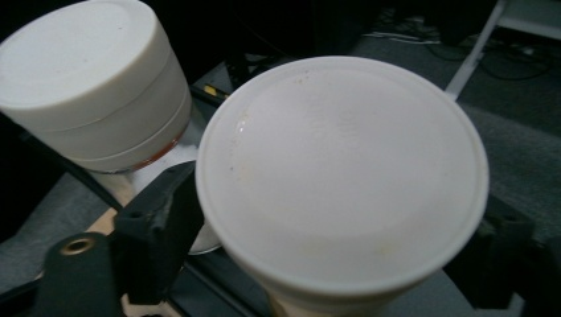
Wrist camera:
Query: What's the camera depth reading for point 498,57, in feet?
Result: 6.9
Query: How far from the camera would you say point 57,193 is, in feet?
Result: 4.7
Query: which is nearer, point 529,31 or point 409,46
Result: point 529,31
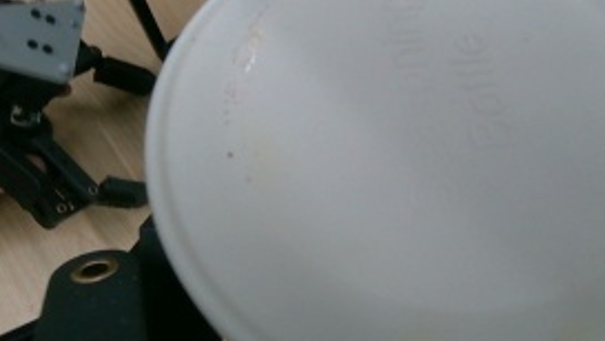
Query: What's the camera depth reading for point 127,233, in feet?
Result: 1.1
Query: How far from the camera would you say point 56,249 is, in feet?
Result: 1.1
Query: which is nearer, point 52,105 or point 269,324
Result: point 269,324
